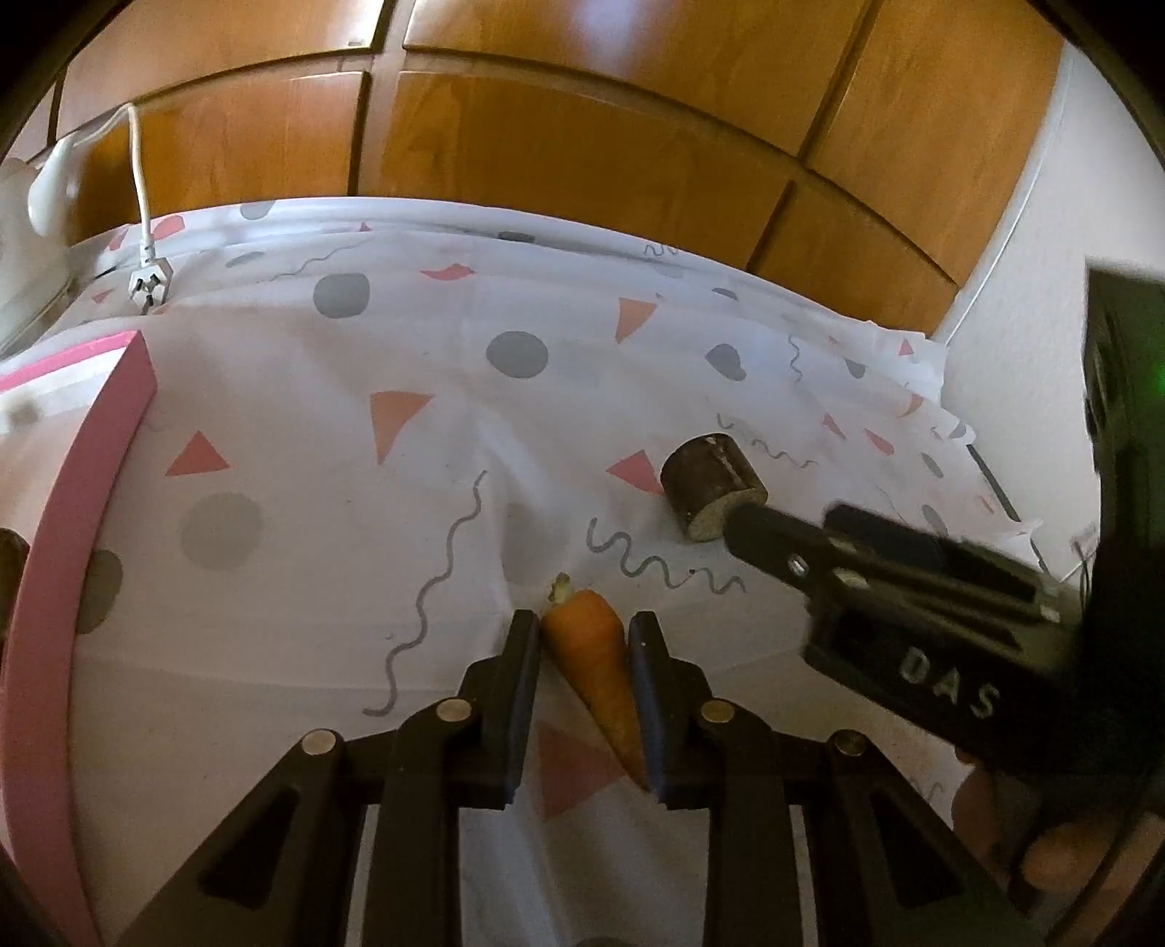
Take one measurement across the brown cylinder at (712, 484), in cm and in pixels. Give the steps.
True size: about 3.4 cm
Edge pixels: (672, 509), (749, 462)
Size in pixels = sqrt((749 - 672)^2 + (509 - 462)^2) = 90 px
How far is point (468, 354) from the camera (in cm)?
20.1
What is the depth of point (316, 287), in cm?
18.1
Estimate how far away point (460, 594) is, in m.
0.124
